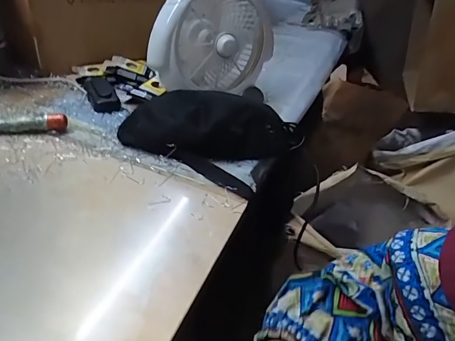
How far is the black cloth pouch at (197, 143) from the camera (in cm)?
58.3
